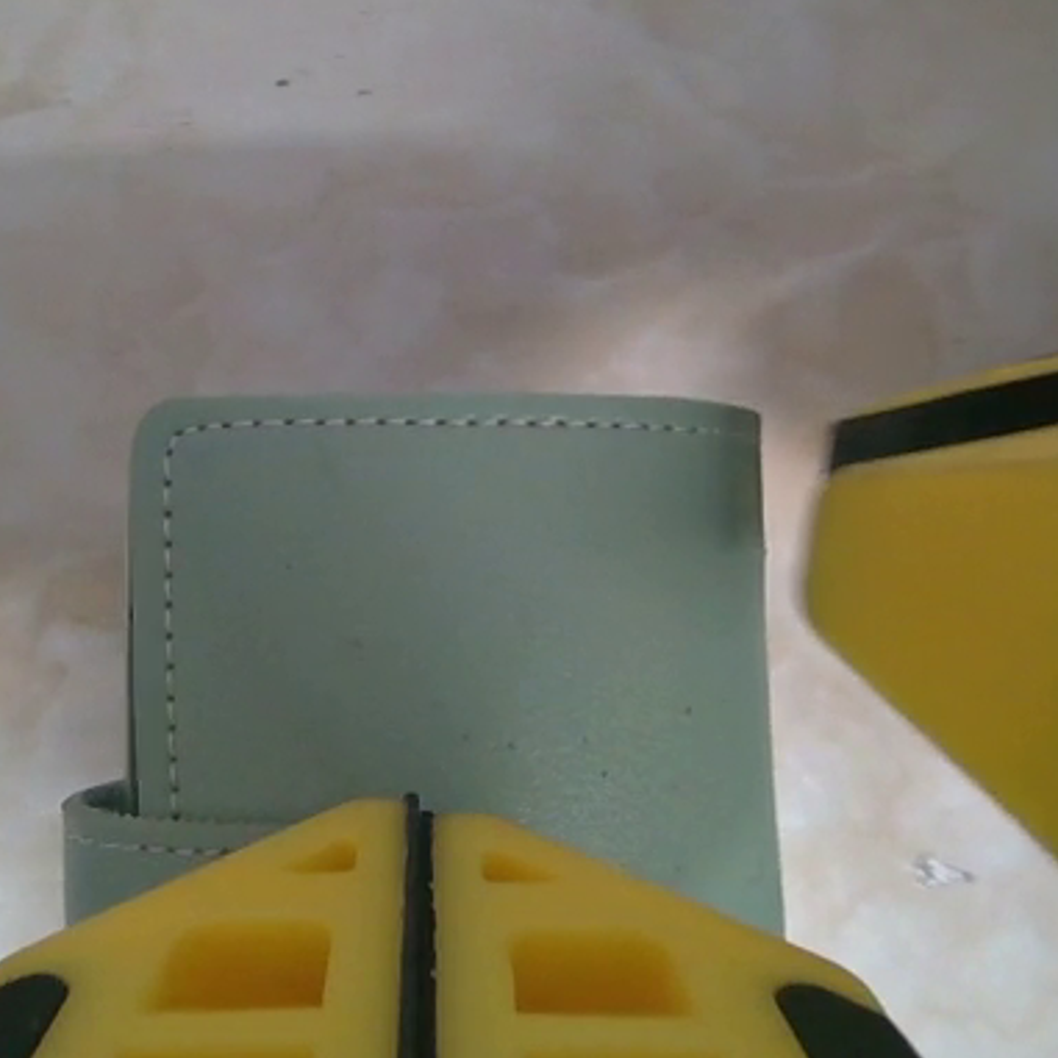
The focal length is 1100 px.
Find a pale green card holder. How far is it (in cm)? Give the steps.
Location: (476, 603)
Opposite edges: (132, 653), (762, 665)
Size in the image = √((762 - 132)² + (665 - 653)²) = 630 px
Physical size ≈ 7.1 cm
Depth = focal length · physical size / size in the image = 1100 · 7.1 / 630 = 12.4 cm
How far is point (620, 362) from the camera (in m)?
0.178
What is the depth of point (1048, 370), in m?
0.145
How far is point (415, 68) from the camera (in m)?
0.169
